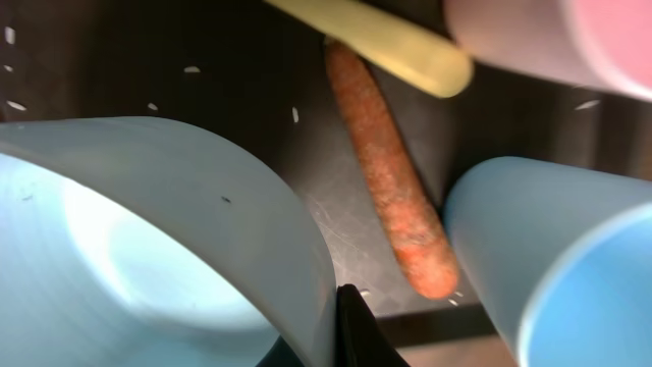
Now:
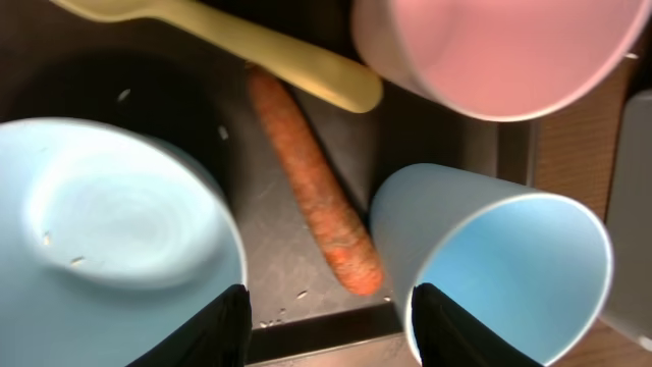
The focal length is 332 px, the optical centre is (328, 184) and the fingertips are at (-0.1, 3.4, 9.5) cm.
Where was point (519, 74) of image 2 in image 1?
out of view
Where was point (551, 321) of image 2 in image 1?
out of view
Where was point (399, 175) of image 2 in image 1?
[483, 170]
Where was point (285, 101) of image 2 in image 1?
[367, 82]
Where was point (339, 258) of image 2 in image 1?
[413, 256]
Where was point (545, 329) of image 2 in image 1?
out of view
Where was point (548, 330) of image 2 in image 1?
out of view
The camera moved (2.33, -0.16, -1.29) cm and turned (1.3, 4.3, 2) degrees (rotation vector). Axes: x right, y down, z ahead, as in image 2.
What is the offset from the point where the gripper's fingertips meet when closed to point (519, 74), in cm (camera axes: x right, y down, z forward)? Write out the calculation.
Match in image 1: out of view, so can't triangulate
Depth ~ 10.3 cm
Right of the camera = (x - centre x) * depth / focal length = (519 - 328) * 10.3 / 332 = 5.9 cm
Down from the camera = (y - centre y) * depth / focal length = (74 - 184) * 10.3 / 332 = -3.4 cm
From the fingertips = (right, down, depth) - fingertips = (5.9, -3.4, 10.3) - (-0.1, 3.4, 9.5) = (6.0, -6.8, 0.8) cm
Would the fingertips close on that exact spot? no
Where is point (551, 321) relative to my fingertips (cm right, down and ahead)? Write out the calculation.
Match in image 1: out of view, so can't triangulate
Depth ~ 12.9 cm
Right of the camera ~ 8.8 cm
Down from the camera ~ 5.4 cm
From the fingertips = (right, down, depth) - fingertips = (8.8, 5.4, 12.9) - (-0.1, 3.4, 9.5) = (8.9, 2.0, 3.4) cm
Would the fingertips close on that exact spot? no
